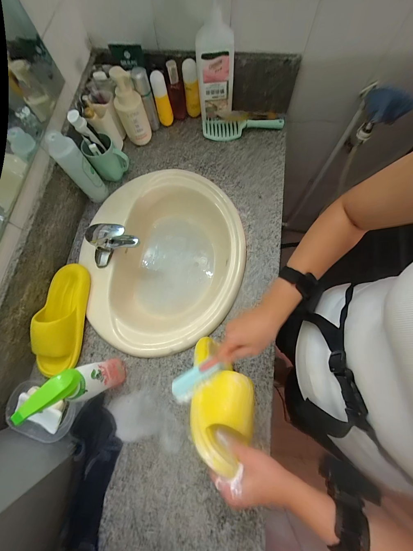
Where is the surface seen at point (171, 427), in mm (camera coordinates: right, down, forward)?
(-80, 346, 524)

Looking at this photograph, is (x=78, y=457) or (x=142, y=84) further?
(x=142, y=84)

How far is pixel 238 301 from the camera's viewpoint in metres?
0.602

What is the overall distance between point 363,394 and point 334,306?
0.497 feet

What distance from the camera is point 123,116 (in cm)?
64.8

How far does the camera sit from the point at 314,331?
1.309 ft

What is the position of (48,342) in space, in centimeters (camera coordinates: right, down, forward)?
(-35.3, 14.9, 51.7)

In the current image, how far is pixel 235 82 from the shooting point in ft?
2.173

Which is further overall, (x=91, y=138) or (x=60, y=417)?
(x=91, y=138)

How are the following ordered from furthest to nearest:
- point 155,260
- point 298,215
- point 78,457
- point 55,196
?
point 298,215
point 155,260
point 55,196
point 78,457

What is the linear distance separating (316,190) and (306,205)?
131 mm

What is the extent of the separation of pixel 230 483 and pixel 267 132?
867mm

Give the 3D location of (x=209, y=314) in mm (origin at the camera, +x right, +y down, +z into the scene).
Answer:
(8, 98, 582)

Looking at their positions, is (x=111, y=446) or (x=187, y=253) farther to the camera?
(x=187, y=253)

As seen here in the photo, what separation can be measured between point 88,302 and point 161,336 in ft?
0.698

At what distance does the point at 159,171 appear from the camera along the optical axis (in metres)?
0.692

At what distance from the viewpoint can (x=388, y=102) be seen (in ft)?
2.068

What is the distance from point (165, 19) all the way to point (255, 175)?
44.0 centimetres

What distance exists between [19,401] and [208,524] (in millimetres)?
472

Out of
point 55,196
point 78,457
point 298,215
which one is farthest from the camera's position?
point 298,215

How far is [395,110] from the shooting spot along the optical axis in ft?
2.061

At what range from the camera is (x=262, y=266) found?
0.622 metres

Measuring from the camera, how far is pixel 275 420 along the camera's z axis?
128.4 centimetres
